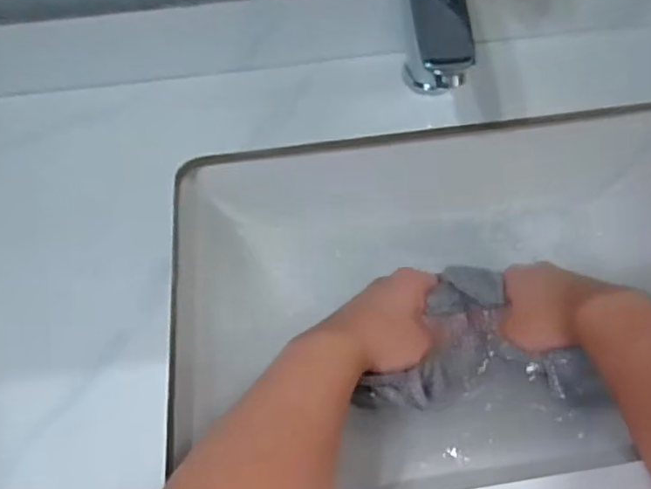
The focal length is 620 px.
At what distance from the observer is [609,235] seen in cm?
55.5

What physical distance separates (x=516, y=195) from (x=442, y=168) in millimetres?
75

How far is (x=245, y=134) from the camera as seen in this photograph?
0.603 meters

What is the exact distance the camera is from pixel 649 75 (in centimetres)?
52.5

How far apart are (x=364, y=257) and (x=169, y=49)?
231 mm

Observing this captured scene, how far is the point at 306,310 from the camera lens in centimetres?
58.8

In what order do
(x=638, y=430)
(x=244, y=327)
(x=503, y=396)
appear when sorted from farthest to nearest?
1. (x=244, y=327)
2. (x=503, y=396)
3. (x=638, y=430)

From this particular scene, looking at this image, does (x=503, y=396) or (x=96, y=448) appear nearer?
(x=96, y=448)

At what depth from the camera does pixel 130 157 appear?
0.598 metres

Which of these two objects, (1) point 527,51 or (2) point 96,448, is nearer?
(2) point 96,448

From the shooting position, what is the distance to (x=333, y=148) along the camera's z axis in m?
0.601

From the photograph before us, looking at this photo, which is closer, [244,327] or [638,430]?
[638,430]

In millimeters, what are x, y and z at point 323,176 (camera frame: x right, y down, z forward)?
(4, -59, 598)

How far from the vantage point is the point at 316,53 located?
582 millimetres

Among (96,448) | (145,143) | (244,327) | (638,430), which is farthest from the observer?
(145,143)

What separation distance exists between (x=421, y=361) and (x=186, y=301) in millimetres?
185

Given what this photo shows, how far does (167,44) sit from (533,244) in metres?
0.358

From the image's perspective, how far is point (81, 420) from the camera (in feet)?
1.488

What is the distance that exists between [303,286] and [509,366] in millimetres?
207

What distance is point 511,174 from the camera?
0.585 m

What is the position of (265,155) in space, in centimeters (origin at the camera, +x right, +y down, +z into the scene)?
(-4.5, -7.4, 59.2)

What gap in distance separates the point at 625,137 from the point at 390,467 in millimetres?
361

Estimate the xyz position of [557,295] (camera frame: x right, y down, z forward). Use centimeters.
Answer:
(17.5, 3.7, 44.0)
